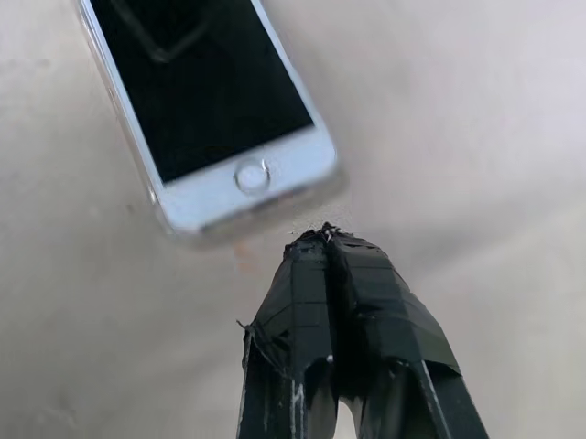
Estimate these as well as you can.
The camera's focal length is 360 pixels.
depth at the spot at pixel (383,256) (m) = 0.078
camera range to the spot at pixel (317,250) (m) = 0.085
sensor-to-spot at pixel (321,61) distance (m) = 0.137
the spot at pixel (322,158) depth (from camera) (m) = 0.126
the spot at pixel (203,228) distance from viewpoint (m) = 0.118
